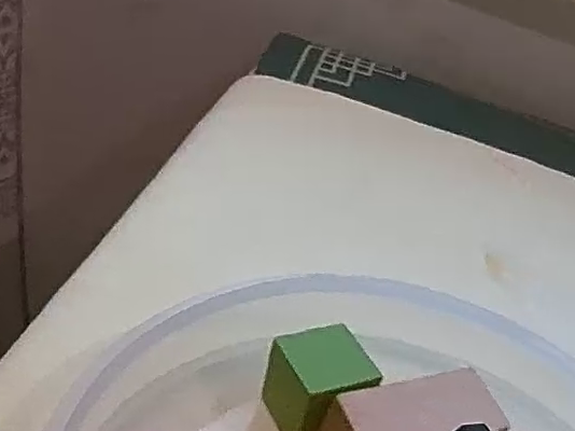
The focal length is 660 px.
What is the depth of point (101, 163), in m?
0.704
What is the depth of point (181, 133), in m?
0.656
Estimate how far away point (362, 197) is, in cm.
36.9
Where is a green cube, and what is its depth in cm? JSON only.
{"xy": [324, 362], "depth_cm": 21.7}
